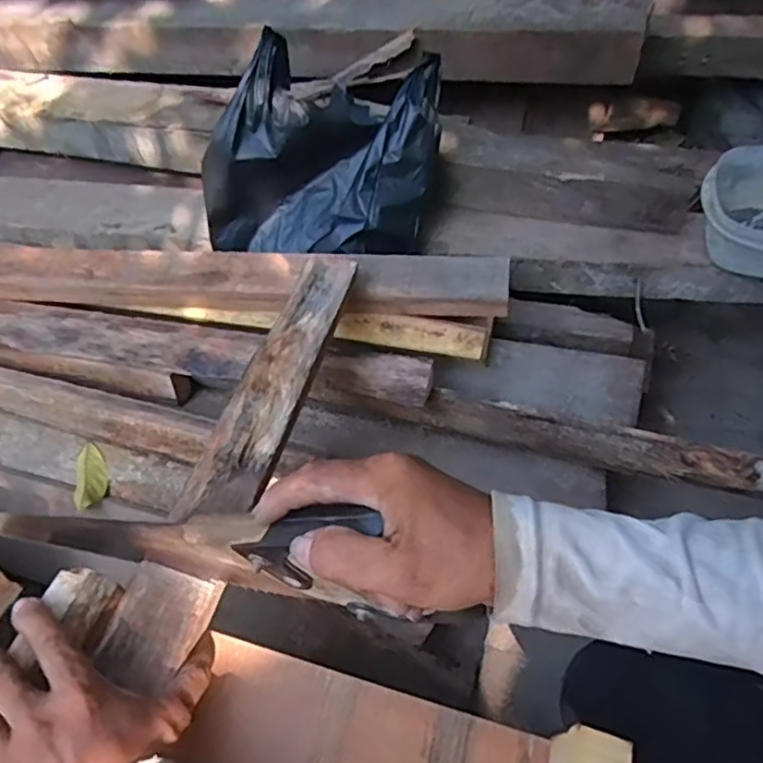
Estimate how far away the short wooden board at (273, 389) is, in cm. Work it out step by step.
Edges: (342, 258), (210, 514)
Actual span ≈ 27.9 cm
Span in pixels = √((342 − 210)² + (514 − 258)²) = 288 px
Focal length ≈ 640 px
Distance from the camera = focal length × actual span / span in pixels = 640 × 27.9 / 288 = 62.0 cm
